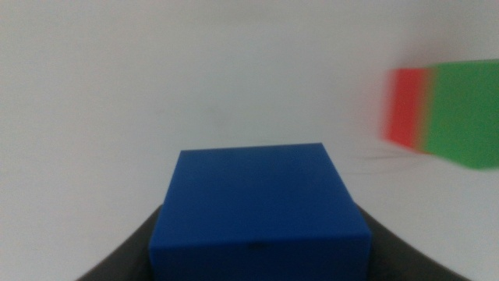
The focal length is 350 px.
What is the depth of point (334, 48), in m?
0.23
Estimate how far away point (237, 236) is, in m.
0.09
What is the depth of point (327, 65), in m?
0.23
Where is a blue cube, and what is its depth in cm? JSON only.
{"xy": [260, 221], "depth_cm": 9.2}
